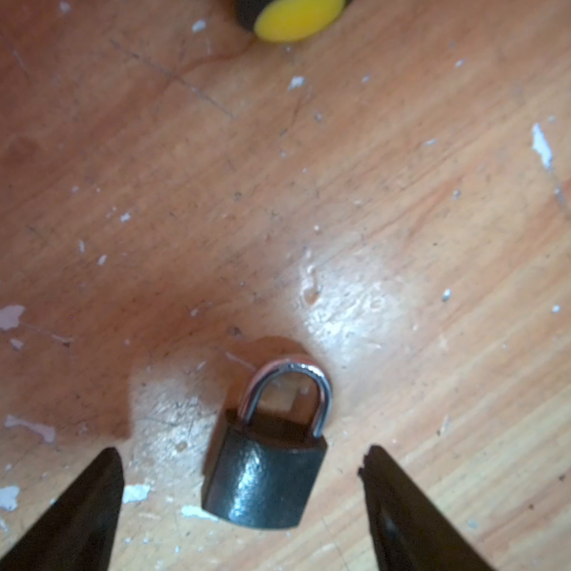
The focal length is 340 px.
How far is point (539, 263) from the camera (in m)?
0.108
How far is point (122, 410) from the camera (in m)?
0.103
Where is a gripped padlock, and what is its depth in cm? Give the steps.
Position in the image: (257, 487)
Edge pixels: (226, 426), (323, 457)
Size in the image = √((323 - 226)² + (457 - 426)²) = 102 px
Actual size ≈ 3.0 cm
Depth = focal length · actual size / size in the image = 340 · 3.0 / 102 = 10.0 cm
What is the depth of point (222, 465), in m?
0.099
